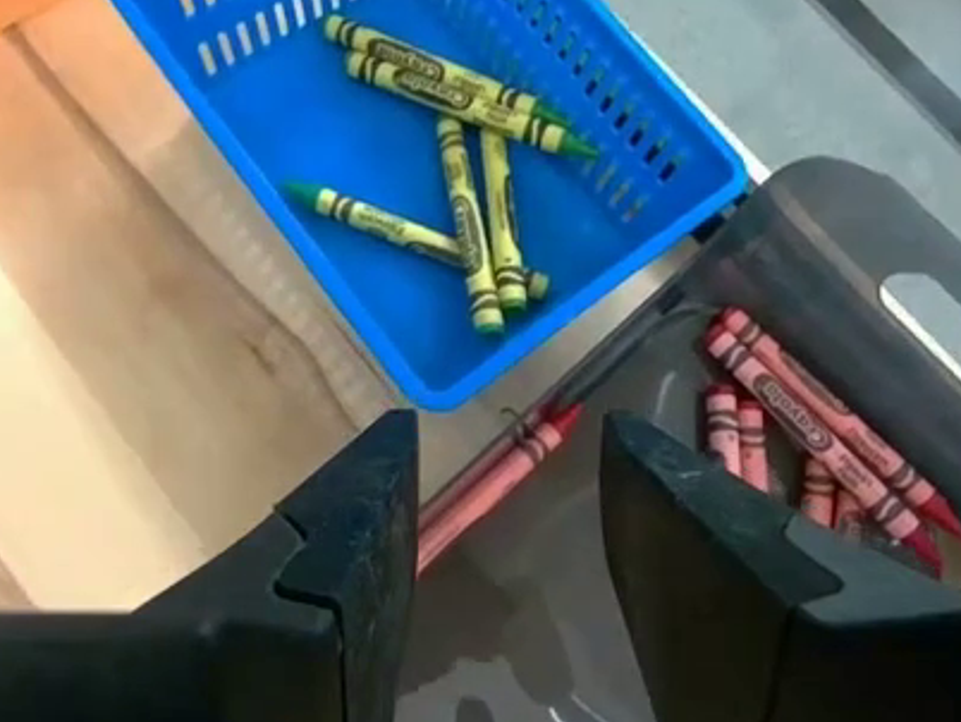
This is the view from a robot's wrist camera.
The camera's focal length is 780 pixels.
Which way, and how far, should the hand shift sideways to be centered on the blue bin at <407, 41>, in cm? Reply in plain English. The arm's lateral step to align the jaws with the blue bin at <407, 41> is 2.6 cm to the left.
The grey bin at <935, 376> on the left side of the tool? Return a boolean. False
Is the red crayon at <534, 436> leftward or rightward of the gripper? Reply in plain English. To grasp the red crayon at <534, 436>, the jaws have to slide right.
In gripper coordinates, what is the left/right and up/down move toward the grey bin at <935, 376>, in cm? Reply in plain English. Aligning the claw with the grey bin at <935, 376> in the gripper frame takes 12.1 cm to the right and 3.2 cm down.
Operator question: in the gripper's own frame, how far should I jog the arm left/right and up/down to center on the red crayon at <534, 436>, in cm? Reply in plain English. To line the gripper up with the red crayon at <534, 436> in its own frame, it should move 1.3 cm to the right and 5.6 cm down.
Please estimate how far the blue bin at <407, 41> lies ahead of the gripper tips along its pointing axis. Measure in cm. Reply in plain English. The gripper's remaining advance to be level with the blue bin at <407, 41> is 19.2 cm.
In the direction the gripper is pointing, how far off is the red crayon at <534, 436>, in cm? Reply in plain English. The red crayon at <534, 436> lies ahead of the gripper tips, along the gripper axis, by 10.7 cm.
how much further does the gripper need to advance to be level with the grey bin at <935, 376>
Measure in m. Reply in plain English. Along the tool axis, the grey bin at <935, 376> sits beyond the tool tip by 0.096 m.
